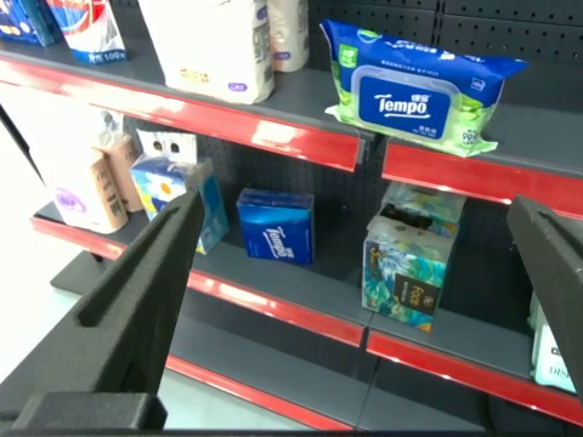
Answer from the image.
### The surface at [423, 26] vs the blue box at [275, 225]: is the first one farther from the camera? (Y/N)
N

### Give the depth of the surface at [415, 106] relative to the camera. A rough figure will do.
40cm

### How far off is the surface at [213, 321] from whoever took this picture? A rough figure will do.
134cm

